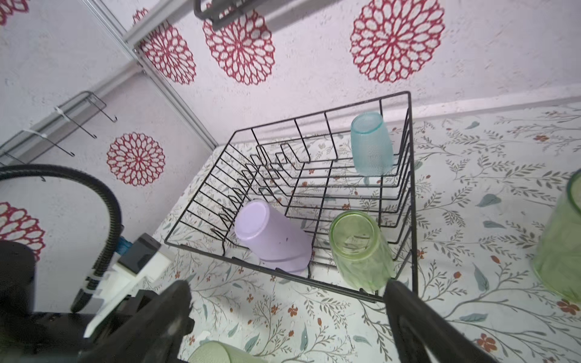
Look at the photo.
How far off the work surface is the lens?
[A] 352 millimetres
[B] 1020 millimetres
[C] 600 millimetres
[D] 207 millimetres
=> A
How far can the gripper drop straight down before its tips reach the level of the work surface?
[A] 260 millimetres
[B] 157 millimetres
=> A
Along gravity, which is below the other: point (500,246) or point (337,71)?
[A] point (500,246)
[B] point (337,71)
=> A
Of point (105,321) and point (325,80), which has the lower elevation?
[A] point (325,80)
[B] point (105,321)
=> A
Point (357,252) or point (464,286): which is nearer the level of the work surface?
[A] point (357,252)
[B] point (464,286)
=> B
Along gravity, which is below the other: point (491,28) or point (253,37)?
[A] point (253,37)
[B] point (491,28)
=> B
